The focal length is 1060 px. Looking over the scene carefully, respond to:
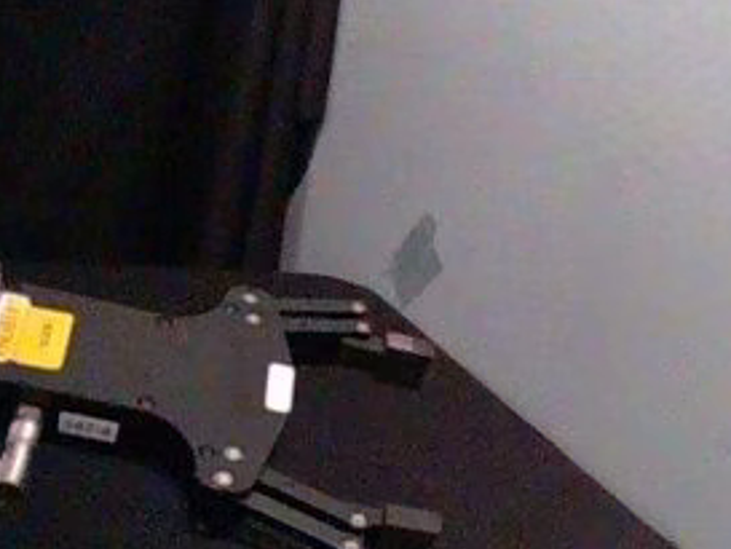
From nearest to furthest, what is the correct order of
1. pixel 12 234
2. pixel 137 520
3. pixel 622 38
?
pixel 137 520, pixel 622 38, pixel 12 234

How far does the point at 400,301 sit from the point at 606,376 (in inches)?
9.72

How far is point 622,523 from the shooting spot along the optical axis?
57.2cm

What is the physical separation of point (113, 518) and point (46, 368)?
0.625 ft

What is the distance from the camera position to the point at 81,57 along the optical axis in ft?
2.986

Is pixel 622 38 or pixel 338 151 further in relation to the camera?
pixel 338 151

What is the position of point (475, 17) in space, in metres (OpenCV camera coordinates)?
(0.079, -0.183, 0.752)

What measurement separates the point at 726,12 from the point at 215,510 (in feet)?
1.285

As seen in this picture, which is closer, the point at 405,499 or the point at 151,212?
the point at 405,499

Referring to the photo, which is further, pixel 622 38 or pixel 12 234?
pixel 12 234

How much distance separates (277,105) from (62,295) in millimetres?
628

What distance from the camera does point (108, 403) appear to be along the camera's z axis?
0.316 metres

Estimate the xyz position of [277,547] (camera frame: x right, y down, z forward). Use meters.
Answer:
(-0.026, 0.081, 0.311)

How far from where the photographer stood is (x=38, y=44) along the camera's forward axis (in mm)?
891

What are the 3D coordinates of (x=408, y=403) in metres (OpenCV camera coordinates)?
(0.028, 0.083, 0.676)

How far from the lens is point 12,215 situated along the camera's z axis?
3.049 ft

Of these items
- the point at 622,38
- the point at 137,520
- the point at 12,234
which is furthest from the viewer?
the point at 12,234

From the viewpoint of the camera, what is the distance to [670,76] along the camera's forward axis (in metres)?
0.582

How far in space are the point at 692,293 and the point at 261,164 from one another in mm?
501

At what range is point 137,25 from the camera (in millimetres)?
921

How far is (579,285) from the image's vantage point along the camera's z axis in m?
0.646

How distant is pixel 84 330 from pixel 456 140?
477mm

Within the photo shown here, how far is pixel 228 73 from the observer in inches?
37.00
